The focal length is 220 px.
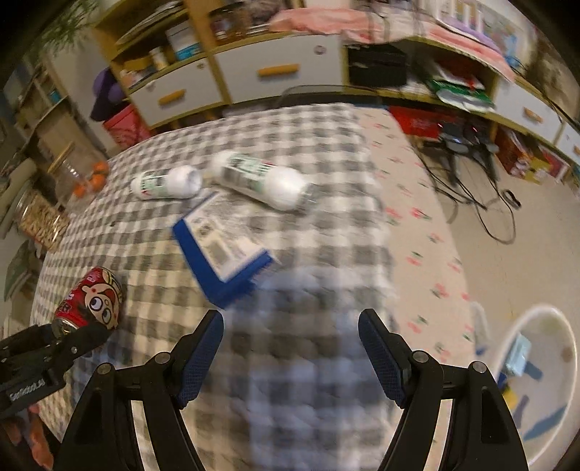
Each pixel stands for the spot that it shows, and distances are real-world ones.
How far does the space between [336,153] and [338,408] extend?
0.765 feet

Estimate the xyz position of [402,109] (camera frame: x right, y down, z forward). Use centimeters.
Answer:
(38.4, -50.4, 58.2)

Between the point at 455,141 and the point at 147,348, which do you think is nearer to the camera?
the point at 147,348

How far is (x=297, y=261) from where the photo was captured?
0.171 metres

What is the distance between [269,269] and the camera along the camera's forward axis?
159 mm

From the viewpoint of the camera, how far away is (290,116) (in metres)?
0.271

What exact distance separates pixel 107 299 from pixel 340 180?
248 millimetres

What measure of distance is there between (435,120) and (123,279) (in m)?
0.949

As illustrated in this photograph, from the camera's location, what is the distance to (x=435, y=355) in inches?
4.89

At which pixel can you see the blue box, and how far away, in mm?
(225, 254), 156 mm

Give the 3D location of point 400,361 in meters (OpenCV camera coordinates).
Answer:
(0.041, 0.040, 0.069)

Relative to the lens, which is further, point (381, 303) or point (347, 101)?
point (347, 101)

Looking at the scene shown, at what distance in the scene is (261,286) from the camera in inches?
6.57

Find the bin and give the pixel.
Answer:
[544, 380]

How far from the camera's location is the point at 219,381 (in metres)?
0.138

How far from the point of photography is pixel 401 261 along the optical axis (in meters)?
0.162

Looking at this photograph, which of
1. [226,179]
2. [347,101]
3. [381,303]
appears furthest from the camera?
[347,101]

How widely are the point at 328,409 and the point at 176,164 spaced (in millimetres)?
332

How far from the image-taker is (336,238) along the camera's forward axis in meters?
0.174
